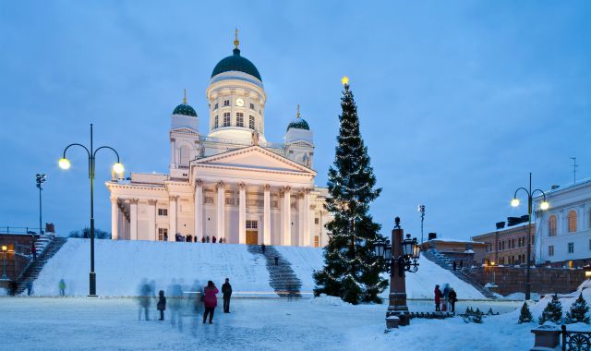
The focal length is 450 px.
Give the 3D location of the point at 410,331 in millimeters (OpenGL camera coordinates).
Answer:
(3194, -4323, -12523)

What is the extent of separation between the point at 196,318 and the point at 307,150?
186ft

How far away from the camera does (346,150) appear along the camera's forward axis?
27156 millimetres

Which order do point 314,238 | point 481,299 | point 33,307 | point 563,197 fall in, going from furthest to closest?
1. point 314,238
2. point 563,197
3. point 481,299
4. point 33,307

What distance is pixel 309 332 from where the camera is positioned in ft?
46.4

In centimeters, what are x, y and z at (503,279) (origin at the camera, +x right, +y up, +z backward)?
(1781, -889, -3856)

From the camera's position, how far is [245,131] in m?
71.0

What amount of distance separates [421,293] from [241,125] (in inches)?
1811

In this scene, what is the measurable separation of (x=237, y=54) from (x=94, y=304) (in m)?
65.4

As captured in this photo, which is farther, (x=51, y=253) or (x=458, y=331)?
(x=51, y=253)

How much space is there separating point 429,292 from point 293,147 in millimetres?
41507

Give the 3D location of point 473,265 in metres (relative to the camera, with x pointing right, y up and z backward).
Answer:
(16.33, -8.27, -41.41)

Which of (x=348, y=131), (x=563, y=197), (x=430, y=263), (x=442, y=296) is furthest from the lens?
(x=563, y=197)

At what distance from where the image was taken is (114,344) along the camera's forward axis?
11.2 meters

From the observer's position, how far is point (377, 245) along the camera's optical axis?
50.4 feet

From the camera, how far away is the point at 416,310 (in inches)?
839

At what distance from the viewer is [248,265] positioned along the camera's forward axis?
36.2 meters

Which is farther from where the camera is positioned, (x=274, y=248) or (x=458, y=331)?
(x=274, y=248)

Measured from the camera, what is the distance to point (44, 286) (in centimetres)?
2834

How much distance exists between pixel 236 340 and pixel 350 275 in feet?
42.8

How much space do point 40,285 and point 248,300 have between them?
14071mm

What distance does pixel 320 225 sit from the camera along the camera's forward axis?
224 feet
